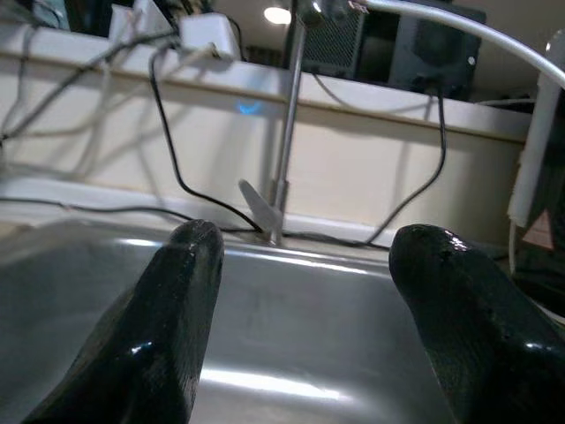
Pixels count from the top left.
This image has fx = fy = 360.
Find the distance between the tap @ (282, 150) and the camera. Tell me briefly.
Approximately 18.3 inches.
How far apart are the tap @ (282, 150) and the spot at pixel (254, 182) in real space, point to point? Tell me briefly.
Around 3.6 inches.
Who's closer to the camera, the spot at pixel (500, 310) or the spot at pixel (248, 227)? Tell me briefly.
The spot at pixel (500, 310), by the look of it.
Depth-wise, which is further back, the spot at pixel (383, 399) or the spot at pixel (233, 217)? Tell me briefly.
Farther: the spot at pixel (233, 217)
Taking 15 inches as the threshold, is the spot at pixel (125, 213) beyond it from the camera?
Yep.
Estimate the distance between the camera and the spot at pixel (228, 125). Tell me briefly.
I'd estimate 20.5 inches.
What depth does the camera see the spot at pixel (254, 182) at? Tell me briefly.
21.1 inches.
